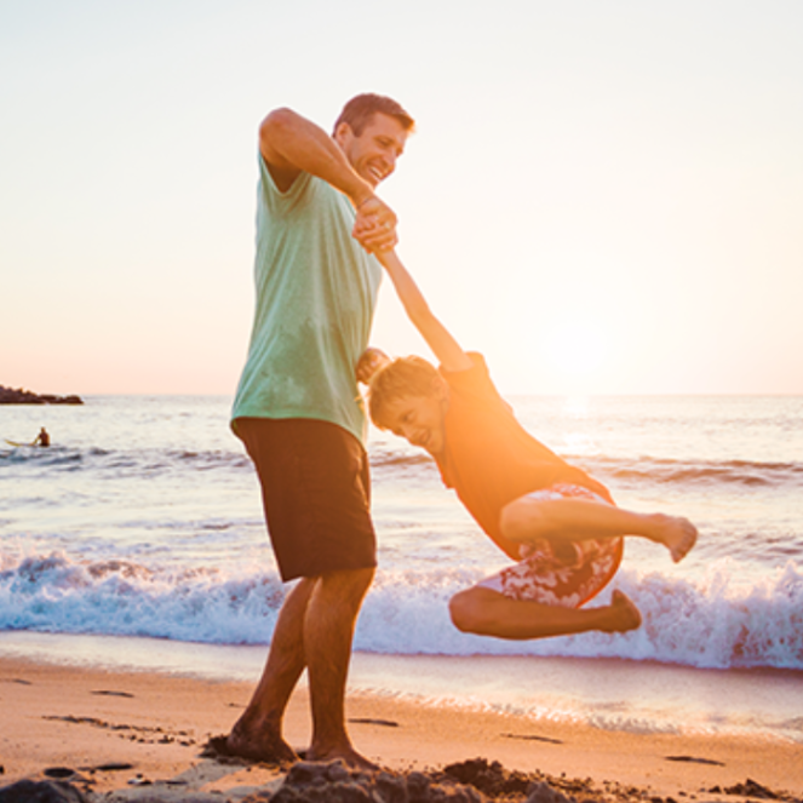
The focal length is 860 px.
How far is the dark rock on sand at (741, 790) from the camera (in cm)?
365.2
